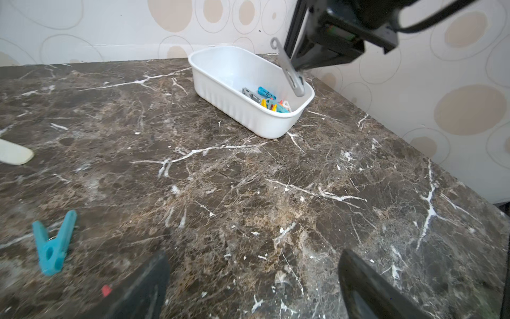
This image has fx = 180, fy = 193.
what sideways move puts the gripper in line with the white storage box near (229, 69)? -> left: 0.059 meters
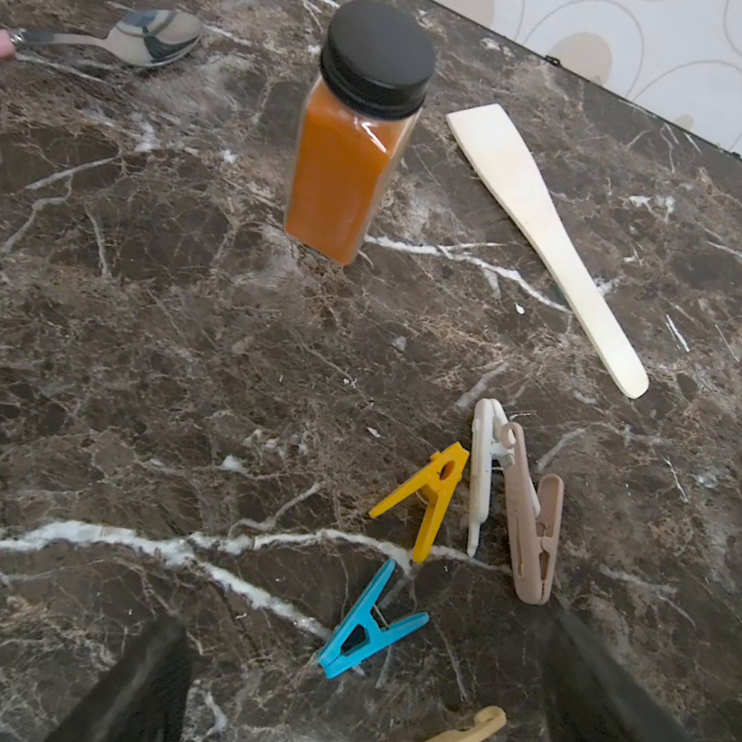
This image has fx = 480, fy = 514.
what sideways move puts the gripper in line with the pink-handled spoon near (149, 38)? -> left: 0.122 meters
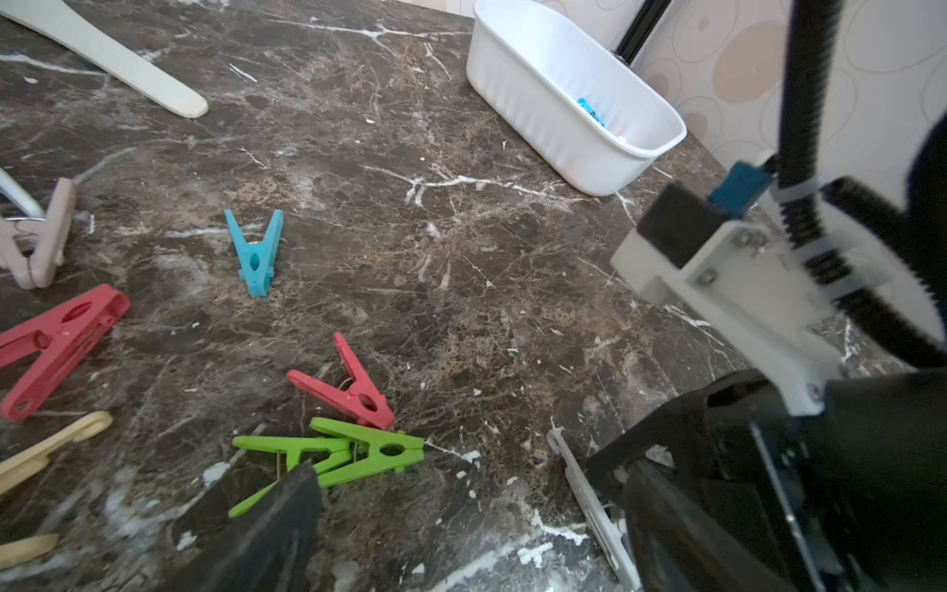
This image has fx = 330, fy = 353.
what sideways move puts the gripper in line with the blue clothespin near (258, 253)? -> left: 0.120 meters
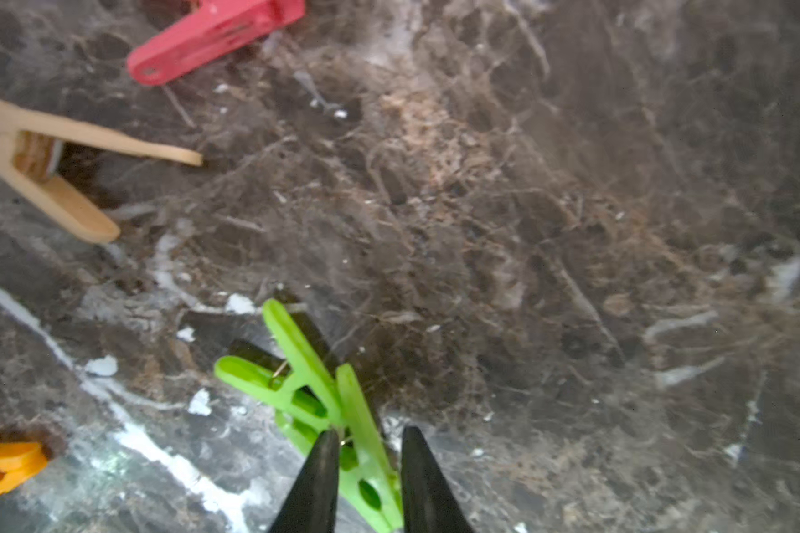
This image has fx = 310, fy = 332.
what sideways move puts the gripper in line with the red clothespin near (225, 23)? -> left: 0.042 meters
